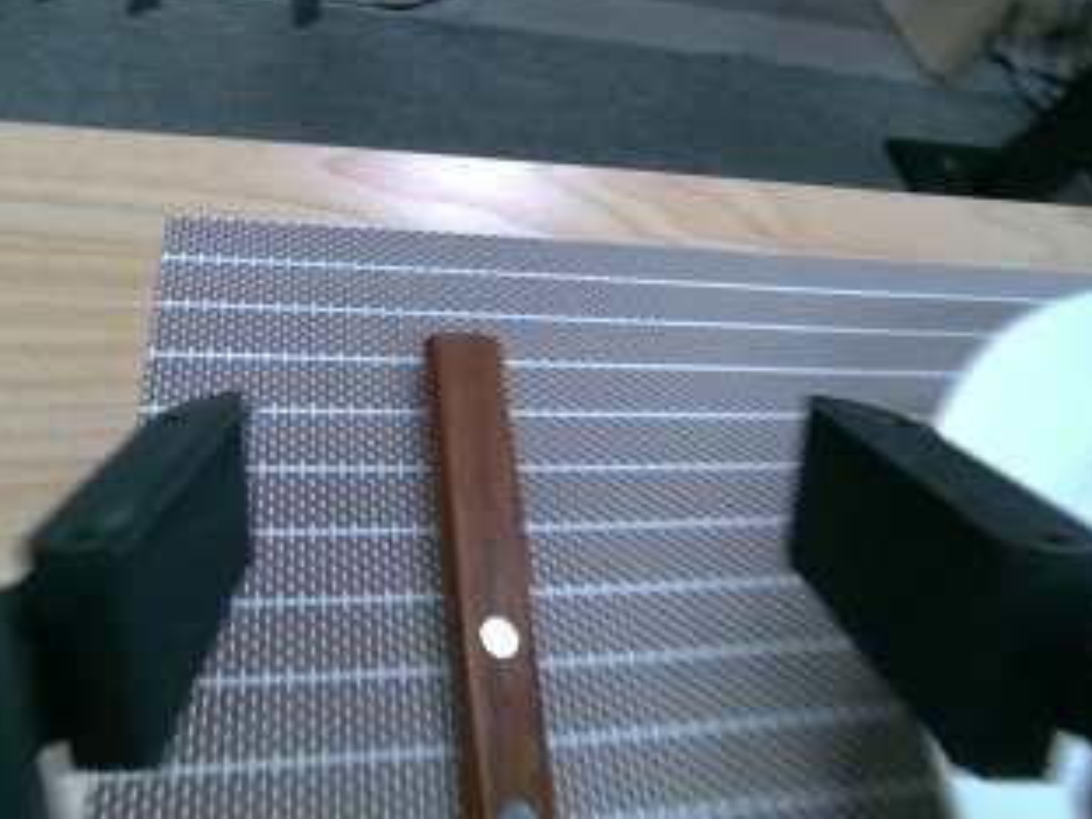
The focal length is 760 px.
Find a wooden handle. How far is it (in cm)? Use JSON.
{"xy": [488, 572], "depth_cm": 13.2}
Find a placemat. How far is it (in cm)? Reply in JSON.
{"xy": [726, 715], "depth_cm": 13.5}
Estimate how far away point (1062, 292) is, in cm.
21.8
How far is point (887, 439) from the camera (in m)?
0.088
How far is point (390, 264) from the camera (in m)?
0.178
